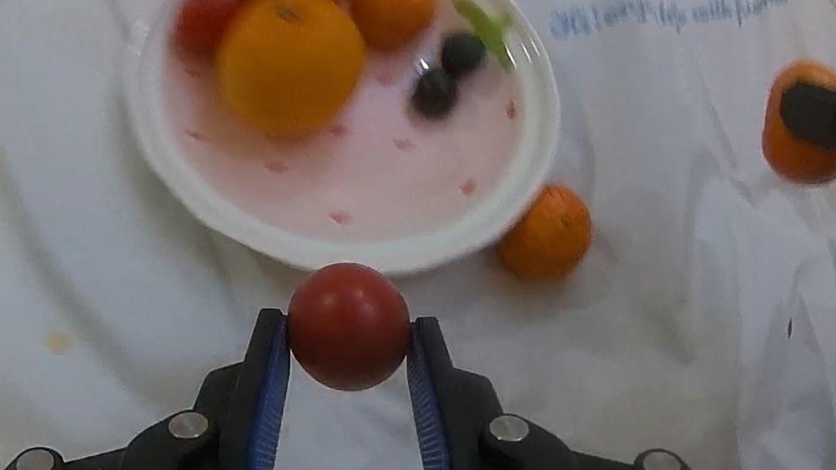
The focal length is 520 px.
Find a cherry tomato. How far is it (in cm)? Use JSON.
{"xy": [344, 318], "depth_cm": 10.8}
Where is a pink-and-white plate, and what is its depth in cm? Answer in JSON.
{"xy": [391, 189], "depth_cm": 22.4}
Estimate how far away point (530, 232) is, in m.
0.200
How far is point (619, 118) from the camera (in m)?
0.246
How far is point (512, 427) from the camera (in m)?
0.077
